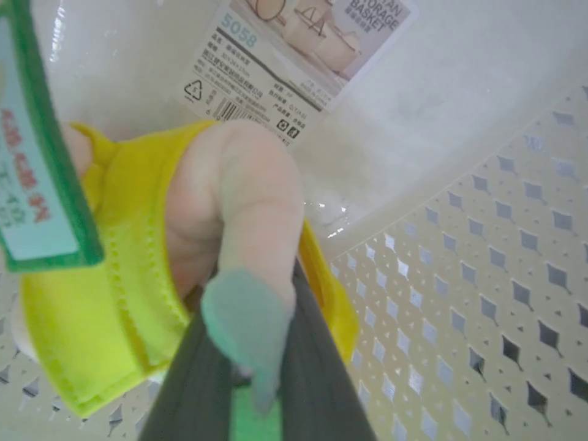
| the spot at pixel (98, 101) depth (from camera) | 151 millimetres |
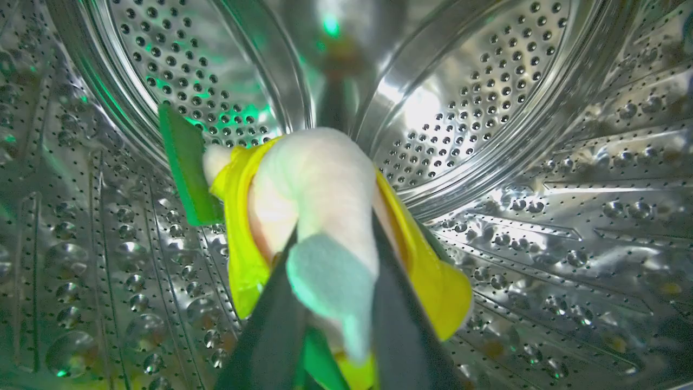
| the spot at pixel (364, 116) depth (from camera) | 321 millimetres |
